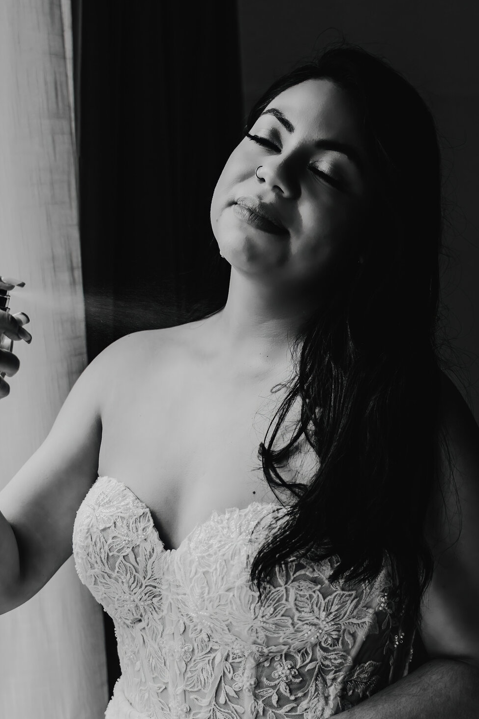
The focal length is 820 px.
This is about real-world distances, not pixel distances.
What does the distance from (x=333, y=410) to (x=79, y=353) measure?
0.43 m

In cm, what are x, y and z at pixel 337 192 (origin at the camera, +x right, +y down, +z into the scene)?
(12, -20, 101)

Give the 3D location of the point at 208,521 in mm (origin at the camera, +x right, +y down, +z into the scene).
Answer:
(-36, 190, 965)

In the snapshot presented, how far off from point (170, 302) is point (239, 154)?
0.55 meters

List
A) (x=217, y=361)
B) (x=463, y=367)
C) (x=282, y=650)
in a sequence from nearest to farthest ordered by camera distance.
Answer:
1. (x=282, y=650)
2. (x=217, y=361)
3. (x=463, y=367)

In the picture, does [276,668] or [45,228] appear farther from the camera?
[45,228]

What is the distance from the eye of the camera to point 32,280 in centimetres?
117

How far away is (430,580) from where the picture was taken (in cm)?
96

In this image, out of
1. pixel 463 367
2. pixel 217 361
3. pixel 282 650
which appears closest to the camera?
pixel 282 650

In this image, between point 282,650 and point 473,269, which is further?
point 473,269

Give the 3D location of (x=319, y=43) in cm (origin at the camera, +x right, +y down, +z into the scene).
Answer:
(20, -78, 205)

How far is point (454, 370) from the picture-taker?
2.04m

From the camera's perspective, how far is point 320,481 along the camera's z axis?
96 cm

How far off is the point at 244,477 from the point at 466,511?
0.86 feet

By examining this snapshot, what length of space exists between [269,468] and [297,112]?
44 centimetres

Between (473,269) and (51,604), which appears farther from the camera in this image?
(473,269)

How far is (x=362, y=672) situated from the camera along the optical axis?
0.98 meters

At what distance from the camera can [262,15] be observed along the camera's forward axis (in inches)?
81.7

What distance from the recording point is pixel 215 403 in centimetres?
109

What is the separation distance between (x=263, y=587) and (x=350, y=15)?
1.58 m

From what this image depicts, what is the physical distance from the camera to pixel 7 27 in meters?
1.13

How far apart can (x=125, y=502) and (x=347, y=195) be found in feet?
1.53

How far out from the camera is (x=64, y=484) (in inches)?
43.1
